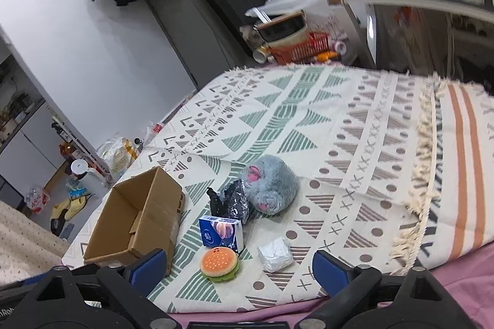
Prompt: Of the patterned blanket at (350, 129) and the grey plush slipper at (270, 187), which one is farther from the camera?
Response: the patterned blanket

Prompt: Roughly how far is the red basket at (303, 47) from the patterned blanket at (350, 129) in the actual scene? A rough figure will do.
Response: roughly 40 centimetres

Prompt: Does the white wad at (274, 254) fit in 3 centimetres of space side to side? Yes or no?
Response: no

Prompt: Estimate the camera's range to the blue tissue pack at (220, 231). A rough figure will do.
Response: roughly 39 centimetres

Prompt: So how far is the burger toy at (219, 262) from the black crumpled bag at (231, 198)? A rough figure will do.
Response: roughly 11 centimetres

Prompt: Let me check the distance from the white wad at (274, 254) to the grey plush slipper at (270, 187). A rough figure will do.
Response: roughly 10 centimetres

